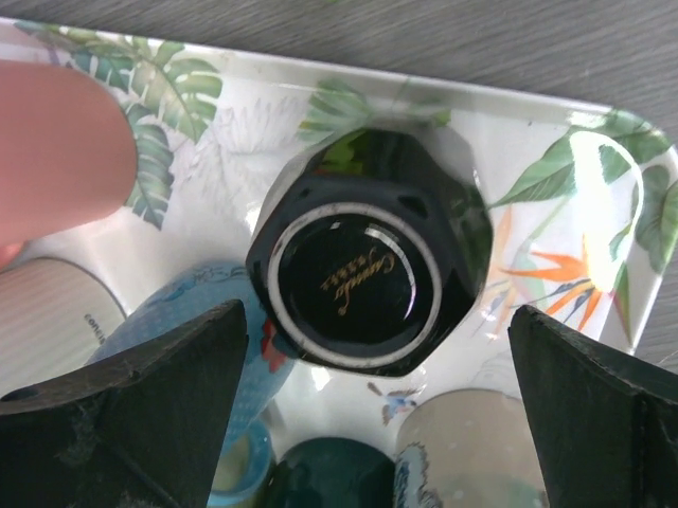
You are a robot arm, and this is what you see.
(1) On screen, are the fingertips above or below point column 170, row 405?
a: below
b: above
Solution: b
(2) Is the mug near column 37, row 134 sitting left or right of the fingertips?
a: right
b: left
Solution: b
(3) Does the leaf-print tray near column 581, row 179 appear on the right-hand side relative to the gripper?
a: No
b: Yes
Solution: b
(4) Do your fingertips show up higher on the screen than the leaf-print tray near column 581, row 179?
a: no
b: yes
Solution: a
